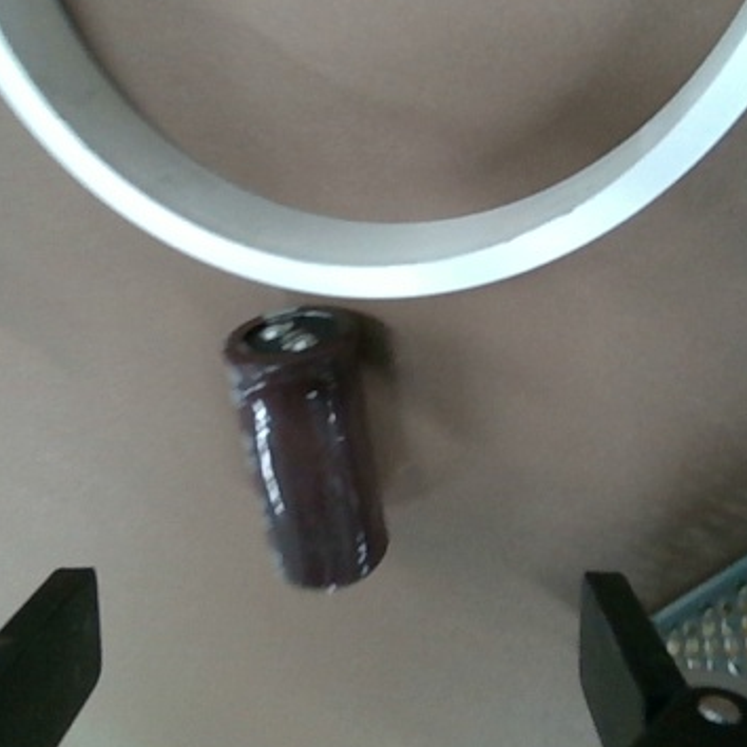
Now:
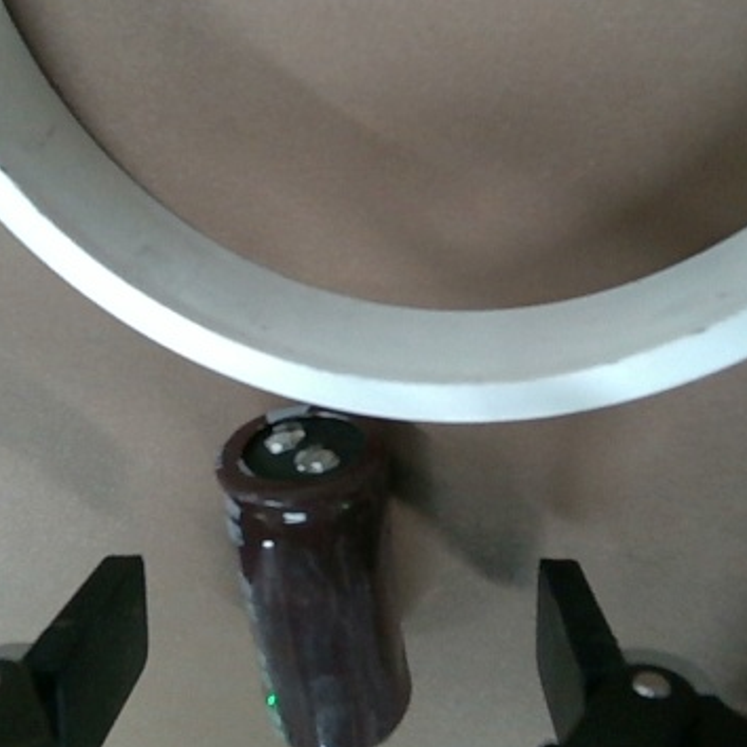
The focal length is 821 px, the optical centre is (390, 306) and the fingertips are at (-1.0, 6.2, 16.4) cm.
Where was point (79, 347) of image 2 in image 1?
[119, 265]
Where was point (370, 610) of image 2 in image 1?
[347, 462]
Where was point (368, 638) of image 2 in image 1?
[346, 487]
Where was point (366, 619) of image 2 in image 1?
[344, 471]
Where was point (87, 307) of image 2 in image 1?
[123, 226]
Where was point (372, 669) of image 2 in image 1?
[351, 515]
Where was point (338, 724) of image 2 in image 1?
[325, 560]
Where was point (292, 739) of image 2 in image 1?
[288, 573]
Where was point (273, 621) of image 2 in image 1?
[269, 472]
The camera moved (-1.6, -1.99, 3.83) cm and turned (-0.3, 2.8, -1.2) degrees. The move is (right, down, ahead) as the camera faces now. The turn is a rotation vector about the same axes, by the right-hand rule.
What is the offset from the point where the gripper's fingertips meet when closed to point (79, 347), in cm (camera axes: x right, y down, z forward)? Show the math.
Same point in image 1: (119, 265)
Lens distortion: small
With the camera's turn undone = (119, 265) rotated by (0.3, -2.8, 1.2) degrees = (75, 254)
Disparity in y = 254 - 347 = -93 px
Pixels from centre = 254 - 306 = -52 px
Depth = (focal length * move down - pixels from centre * move ahead) / disparity = (821 * (-1.99) - (-52) * 3.83) / (-93) = (-1633.79 - (-199.16)) / (-93) = -1434.63 / (-93) = 15.4 cm
Right of the camera = (x - centre x) * depth / focal length = (79 - 390) * 15.4 / 821 = -5.8 cm
Down from the camera = (y - centre y) * depth / focal length = (347 - 306) * 15.4 / 821 = 0.8 cm
From the fingertips = (right, down, depth) - fingertips = (-5.8, 0.8, 15.4) - (-1.0, 6.2, 16.4) = (-4.8, -5.4, -1.0) cm
Between the fingers? no
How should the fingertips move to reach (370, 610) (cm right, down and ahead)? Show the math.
Same point in image 1: (347, 462)
Lens distortion: small
With the camera's turn undone = (347, 462) rotated by (0.3, -2.8, 1.2) degrees = (303, 457)
Disparity in y = 457 - 610 = -153 px
Pixels from centre = 457 - 306 = 151 px
Depth = (focal length * move down - pixels from centre * move ahead) / disparity = (821 * (-1.99) - 151 * 3.83) / (-153) = (-1633.79 - 578.33) / (-153) = -2212.12 / (-153) = 14.5 cm
Right of the camera = (x - centre x) * depth / focal length = (370 - 390) * 14.5 / 821 = -0.4 cm
Down from the camera = (y - centre y) * depth / focal length = (610 - 306) * 14.5 / 821 = 5.4 cm
From the fingertips = (right, down, depth) - fingertips = (-0.4, 5.4, 14.5) - (-1.0, 6.2, 16.4) = (0.6, -0.8, -1.9) cm
Between the fingers? maybe
